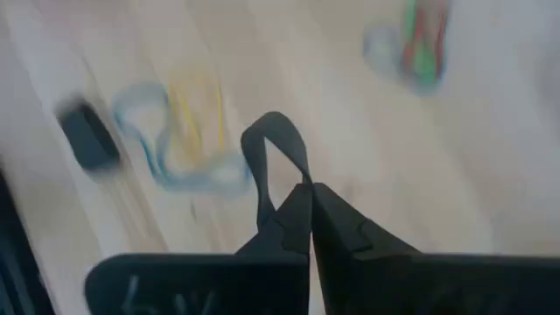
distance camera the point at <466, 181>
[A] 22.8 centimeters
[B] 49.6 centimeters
A

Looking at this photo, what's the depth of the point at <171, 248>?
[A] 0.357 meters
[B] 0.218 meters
B

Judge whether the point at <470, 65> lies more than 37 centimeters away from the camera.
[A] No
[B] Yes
A

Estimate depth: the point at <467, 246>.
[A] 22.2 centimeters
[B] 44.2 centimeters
A

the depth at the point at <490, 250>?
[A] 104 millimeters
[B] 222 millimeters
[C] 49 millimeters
B

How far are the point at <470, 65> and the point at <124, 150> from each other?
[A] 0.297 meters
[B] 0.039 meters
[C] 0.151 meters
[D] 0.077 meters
A

